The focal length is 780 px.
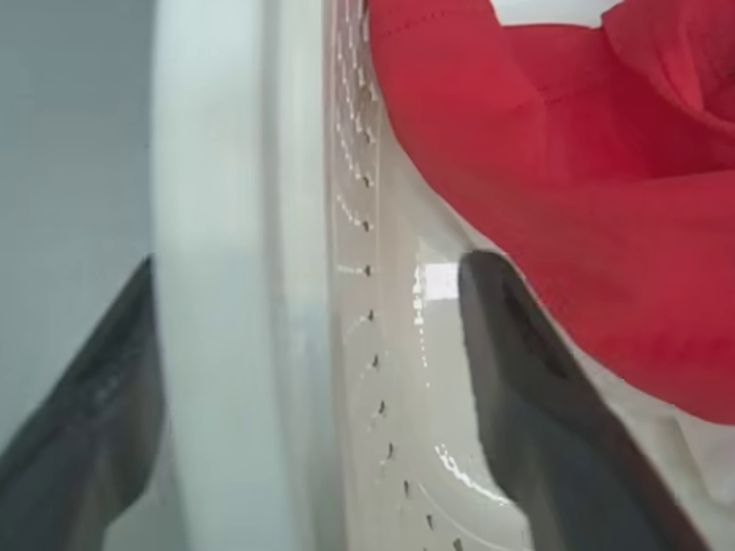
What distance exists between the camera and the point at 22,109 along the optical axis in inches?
9.28

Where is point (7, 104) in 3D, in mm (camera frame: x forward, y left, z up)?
(235, 113, 54)

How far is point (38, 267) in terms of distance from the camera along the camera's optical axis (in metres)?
0.235

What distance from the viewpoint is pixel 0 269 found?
234 millimetres

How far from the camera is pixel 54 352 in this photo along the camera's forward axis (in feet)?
0.768

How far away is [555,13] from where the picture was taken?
192 mm

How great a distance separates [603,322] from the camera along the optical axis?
0.161 metres

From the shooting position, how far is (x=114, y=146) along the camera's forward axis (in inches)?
9.37

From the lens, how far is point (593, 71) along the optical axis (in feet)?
0.583

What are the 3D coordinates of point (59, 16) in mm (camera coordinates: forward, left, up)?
(237, 98, 83)

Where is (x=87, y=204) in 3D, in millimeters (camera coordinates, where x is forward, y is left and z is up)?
(237, 87, 22)

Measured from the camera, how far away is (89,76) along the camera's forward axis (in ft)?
0.779
